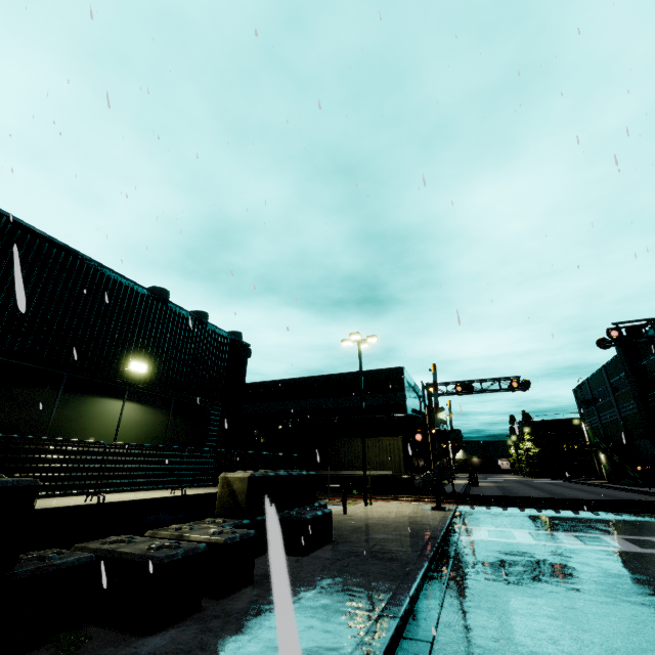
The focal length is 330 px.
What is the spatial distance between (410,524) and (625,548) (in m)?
6.42

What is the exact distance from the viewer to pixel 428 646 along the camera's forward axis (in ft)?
14.2

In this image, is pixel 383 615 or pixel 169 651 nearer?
pixel 169 651

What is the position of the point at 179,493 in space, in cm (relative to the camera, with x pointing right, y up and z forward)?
(-343, -386, 760)

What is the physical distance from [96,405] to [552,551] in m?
13.0

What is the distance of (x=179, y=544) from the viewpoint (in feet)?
17.1

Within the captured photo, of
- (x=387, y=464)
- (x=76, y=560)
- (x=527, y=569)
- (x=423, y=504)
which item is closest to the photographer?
(x=76, y=560)

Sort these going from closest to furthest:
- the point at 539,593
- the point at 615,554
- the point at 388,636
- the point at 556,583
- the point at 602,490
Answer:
the point at 388,636, the point at 539,593, the point at 556,583, the point at 615,554, the point at 602,490

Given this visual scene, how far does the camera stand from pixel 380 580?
6.20 metres

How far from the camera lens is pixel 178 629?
4.32 meters

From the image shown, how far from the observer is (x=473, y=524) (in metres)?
14.0

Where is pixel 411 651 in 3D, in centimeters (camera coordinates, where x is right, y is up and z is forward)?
(108, -416, 421)

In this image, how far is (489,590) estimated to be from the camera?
652cm

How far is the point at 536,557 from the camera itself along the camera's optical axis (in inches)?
351

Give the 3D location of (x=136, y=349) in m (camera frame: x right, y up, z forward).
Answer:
(-5.07, -0.58, 8.70)

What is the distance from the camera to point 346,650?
385cm

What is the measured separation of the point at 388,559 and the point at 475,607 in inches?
91.4

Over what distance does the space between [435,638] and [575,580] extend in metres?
4.61

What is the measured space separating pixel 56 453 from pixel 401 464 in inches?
871

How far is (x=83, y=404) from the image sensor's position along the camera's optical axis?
24.3ft

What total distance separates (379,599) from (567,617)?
3.08 metres

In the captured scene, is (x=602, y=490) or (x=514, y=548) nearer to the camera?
(x=514, y=548)

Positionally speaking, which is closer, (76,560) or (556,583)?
(76,560)
